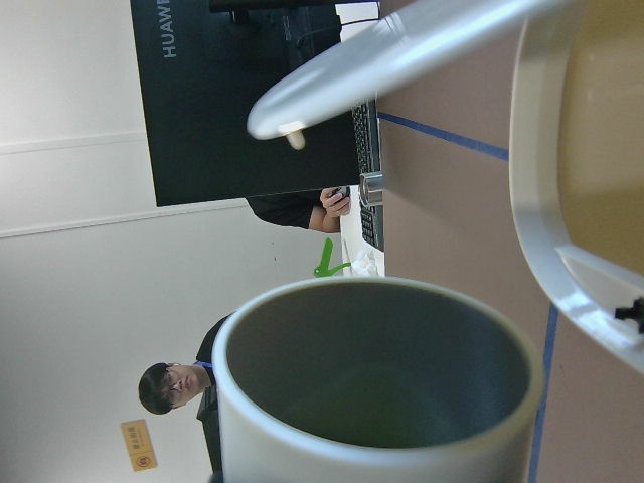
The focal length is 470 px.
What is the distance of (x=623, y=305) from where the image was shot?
144 millimetres

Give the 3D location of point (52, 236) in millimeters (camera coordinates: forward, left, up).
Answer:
(2487, 1448, 16)

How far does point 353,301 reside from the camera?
0.153 metres

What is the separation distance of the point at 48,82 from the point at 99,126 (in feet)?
0.986

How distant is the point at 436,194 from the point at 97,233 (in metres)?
2.396

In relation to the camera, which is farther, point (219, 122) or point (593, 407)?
point (219, 122)

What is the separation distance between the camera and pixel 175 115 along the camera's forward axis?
681 mm

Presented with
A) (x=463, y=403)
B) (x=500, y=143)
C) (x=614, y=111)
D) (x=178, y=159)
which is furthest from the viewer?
(x=178, y=159)

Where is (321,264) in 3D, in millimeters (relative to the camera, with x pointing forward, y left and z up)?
(1431, 6, -75)

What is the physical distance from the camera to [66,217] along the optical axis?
247.6 cm

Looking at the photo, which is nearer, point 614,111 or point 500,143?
point 614,111

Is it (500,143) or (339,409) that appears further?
(500,143)

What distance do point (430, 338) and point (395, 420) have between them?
31 mm

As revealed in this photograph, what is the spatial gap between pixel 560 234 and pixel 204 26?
0.668 meters

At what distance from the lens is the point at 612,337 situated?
143mm

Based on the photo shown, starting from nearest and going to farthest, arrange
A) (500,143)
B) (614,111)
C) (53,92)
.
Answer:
(614,111), (500,143), (53,92)

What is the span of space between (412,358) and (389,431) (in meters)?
0.026

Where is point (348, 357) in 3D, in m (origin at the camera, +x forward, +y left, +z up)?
(0.155, -0.008, -0.039)

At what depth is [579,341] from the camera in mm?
355

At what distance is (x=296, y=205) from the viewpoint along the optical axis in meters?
1.686

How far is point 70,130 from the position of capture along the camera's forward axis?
7.779ft

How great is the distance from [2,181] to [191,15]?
7.242ft

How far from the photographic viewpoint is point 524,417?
12.1cm
